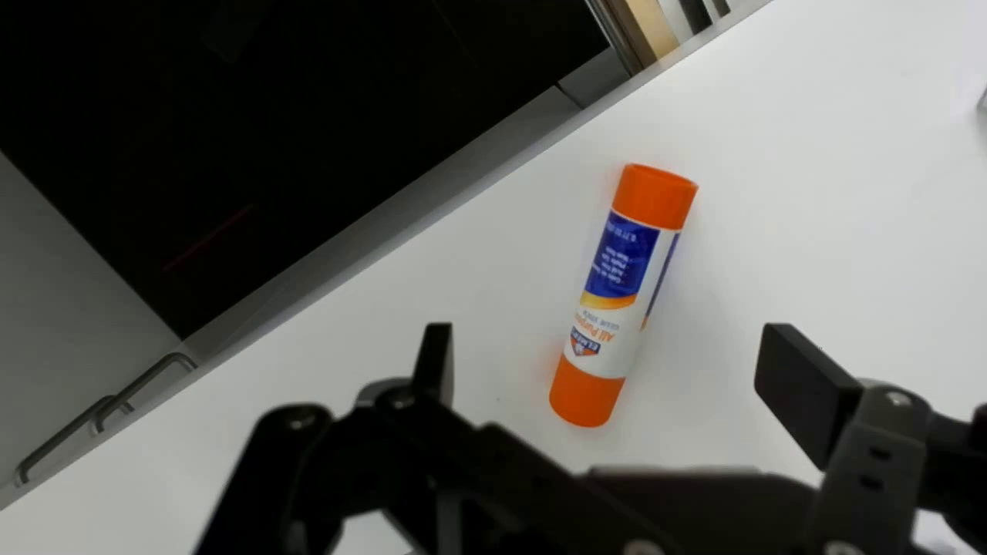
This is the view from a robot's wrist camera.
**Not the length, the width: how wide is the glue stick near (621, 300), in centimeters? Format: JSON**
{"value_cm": 2.5}

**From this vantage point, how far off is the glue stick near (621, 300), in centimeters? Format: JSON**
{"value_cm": 19.9}

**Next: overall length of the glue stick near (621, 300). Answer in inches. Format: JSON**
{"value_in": 4.0}

